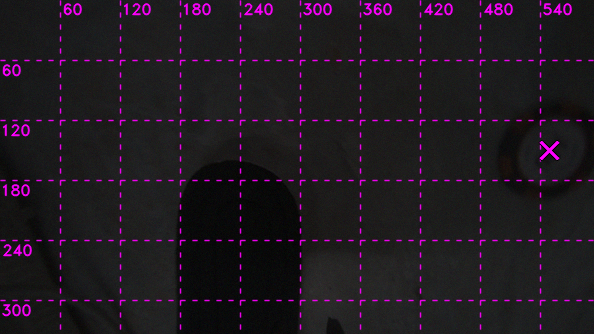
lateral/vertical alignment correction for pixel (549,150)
4.4 in to the right, then 2.3 in up

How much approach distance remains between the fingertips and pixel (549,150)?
Approx. 1.7 in

